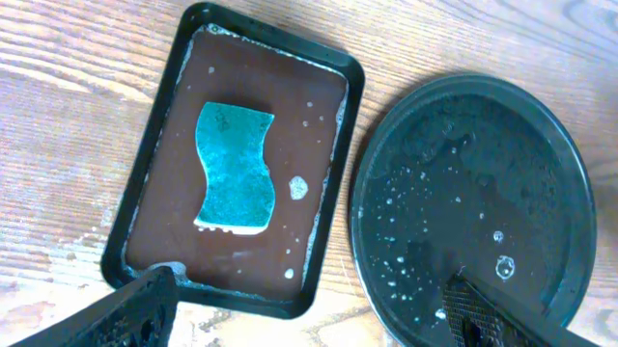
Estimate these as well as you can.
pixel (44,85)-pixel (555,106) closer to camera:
pixel (44,85)
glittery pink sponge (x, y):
not found
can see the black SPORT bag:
no
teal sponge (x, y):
(235,169)
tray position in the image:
(483,173)
